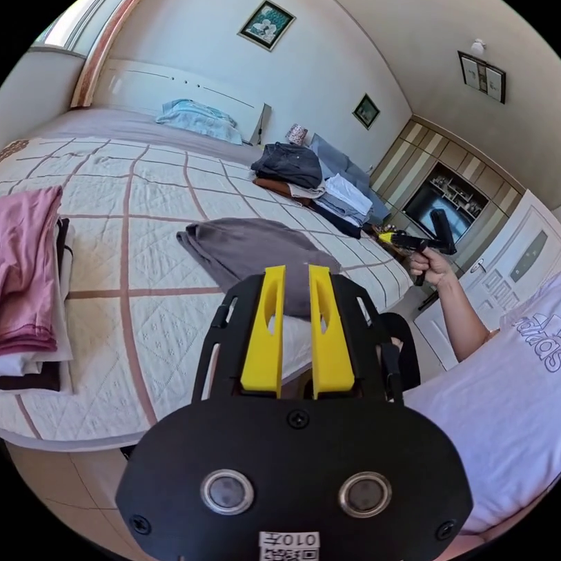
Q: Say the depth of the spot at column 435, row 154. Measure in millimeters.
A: 2627 millimeters
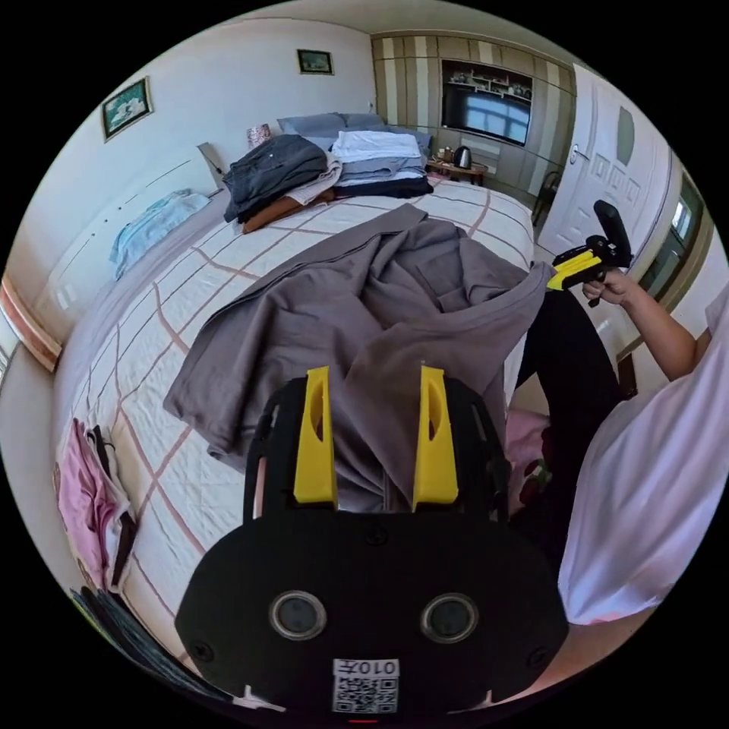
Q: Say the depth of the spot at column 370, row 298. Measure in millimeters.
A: 289 millimeters
